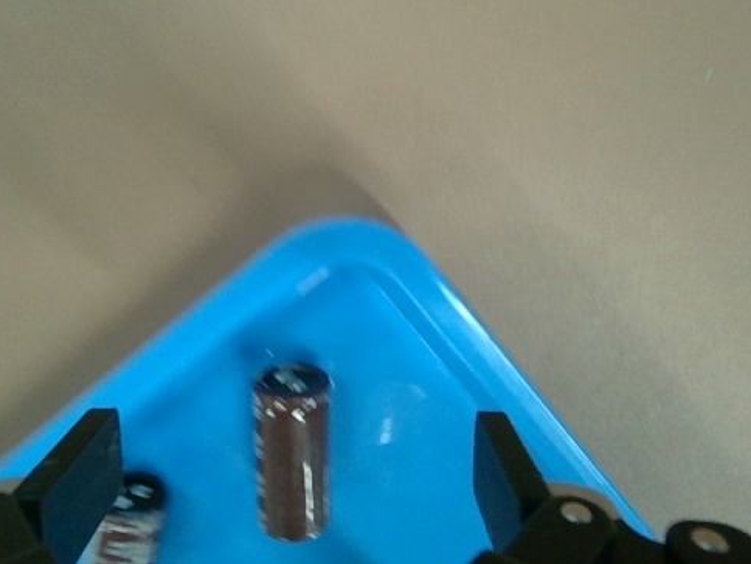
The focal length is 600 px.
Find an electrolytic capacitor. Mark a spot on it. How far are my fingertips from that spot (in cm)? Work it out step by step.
Where the fingertips would meet: at (297, 444), depth ≈ 16.4 cm
Electrolytic capacitor: at (292, 451), depth ≈ 21.9 cm
Forward = object depth − fingertip depth = 21.9 − 16.4 = 5.5 cm
Right of the fingertips ≈ -0.5 cm
Down from the fingertips ≈ 2.3 cm
Total distance = √(forward² + right² + down²) = √(5.5² + (-0.5)² + 2.3²) = 6.0 cm
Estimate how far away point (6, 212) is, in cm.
24.0
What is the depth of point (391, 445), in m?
0.248
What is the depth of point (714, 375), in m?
0.237
